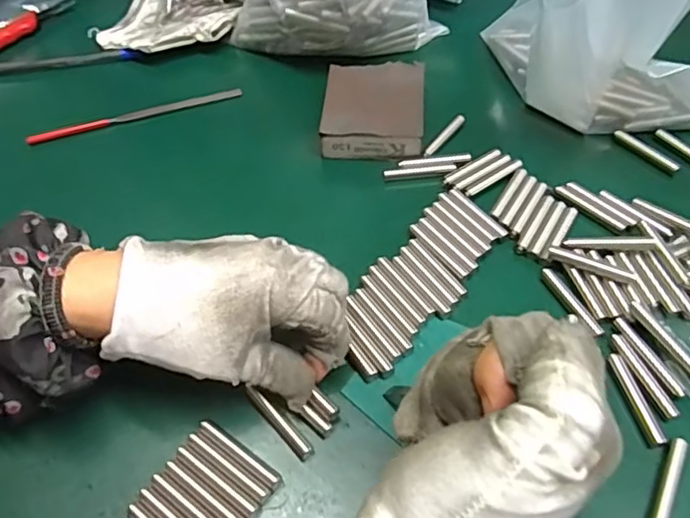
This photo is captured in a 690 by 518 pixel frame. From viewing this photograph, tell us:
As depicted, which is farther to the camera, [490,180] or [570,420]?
[490,180]

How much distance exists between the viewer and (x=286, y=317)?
0.272 meters

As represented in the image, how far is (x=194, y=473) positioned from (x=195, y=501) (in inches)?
0.53

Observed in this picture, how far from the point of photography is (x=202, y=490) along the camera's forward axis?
274mm

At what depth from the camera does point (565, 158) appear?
0.445m

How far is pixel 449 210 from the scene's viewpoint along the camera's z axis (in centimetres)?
38.0

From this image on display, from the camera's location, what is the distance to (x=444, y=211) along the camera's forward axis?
0.378m

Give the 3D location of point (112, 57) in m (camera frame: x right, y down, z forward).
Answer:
(-0.194, -0.169, 0.497)

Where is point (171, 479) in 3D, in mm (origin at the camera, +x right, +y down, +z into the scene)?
(-81, 103, 277)

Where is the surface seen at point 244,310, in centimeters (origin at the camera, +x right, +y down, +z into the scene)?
(-4.4, 2.3, 26.2)

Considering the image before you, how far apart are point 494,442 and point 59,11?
1.845ft

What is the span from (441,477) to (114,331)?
0.152m

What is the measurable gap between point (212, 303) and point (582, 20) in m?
0.283

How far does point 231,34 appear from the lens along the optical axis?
0.508 m

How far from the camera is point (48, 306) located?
25.0cm

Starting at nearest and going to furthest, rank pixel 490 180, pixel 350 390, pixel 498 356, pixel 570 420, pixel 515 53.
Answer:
pixel 570 420 → pixel 498 356 → pixel 350 390 → pixel 490 180 → pixel 515 53

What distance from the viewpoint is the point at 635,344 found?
320mm

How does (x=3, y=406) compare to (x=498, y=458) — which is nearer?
(x=498, y=458)

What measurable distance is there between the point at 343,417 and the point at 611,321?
156 mm

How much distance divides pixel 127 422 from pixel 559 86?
34.1cm

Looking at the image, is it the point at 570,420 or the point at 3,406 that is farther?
the point at 3,406

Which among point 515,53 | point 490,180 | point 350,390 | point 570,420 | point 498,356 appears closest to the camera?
point 570,420

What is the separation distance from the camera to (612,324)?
327mm
